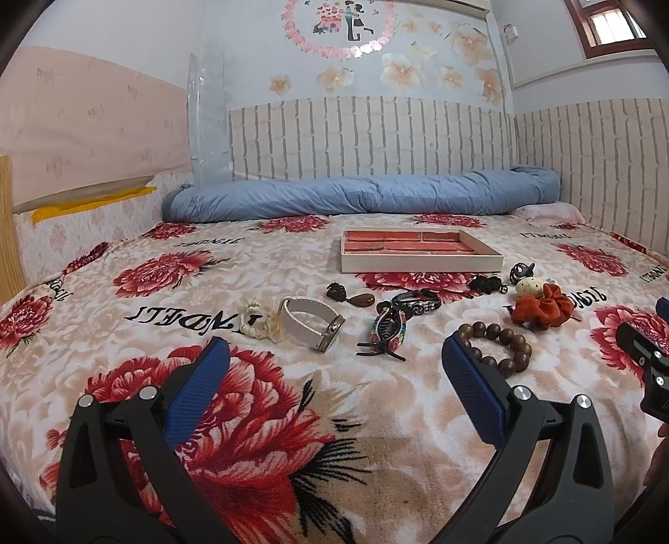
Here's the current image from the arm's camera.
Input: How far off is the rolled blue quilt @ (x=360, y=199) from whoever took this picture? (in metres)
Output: 1.026 m
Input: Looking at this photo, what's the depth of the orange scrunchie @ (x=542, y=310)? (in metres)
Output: 0.240 m
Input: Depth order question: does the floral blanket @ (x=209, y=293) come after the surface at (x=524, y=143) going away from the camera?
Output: Nope
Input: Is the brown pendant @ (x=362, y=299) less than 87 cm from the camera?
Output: Yep
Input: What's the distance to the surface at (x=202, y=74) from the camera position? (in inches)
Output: 44.3 in
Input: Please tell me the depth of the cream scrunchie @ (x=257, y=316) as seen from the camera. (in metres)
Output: 0.305 m
